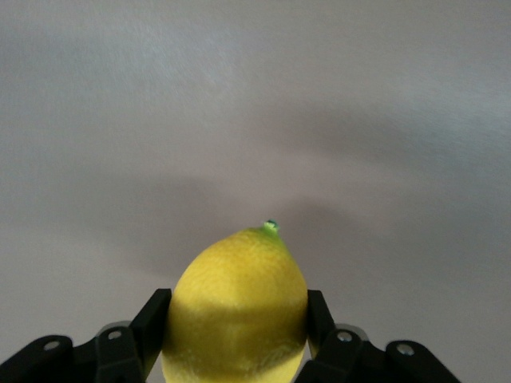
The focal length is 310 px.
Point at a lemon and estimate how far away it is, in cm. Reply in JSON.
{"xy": [235, 330], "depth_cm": 12.2}
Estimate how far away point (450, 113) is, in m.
0.197
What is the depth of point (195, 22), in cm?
19.1
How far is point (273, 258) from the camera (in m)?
0.140
